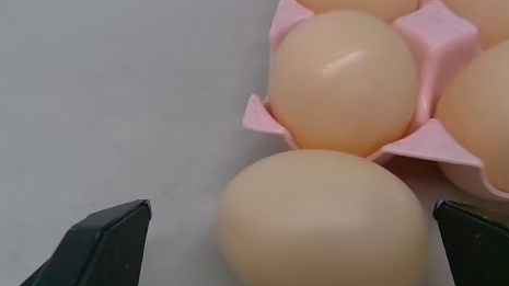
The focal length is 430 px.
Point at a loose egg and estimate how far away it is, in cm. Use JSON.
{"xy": [324, 233], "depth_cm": 8.1}
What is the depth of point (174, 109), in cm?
14.2
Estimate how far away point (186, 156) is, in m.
0.130
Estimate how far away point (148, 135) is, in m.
0.135
